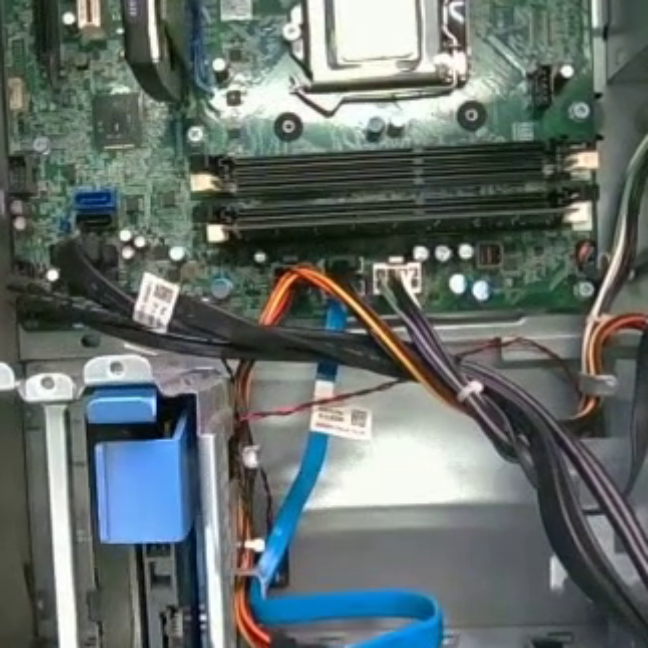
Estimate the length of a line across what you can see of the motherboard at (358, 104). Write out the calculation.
Physical size ≈ 24.5 cm
Edges: (7, 104), (594, 104)
Size in the image = 594 - 7 = 587 px
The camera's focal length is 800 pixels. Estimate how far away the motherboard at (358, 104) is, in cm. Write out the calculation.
Depth = focal length × physical size / size in the image = 800 × 24.5 / 587 = 33.4 cm
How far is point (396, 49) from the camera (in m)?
0.322
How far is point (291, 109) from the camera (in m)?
0.332
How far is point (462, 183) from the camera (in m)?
0.322
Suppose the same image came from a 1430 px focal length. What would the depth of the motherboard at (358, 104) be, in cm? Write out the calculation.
Depth = focal length × physical size / size in the image = 1430 × 24.5 / 587 = 59.7 cm
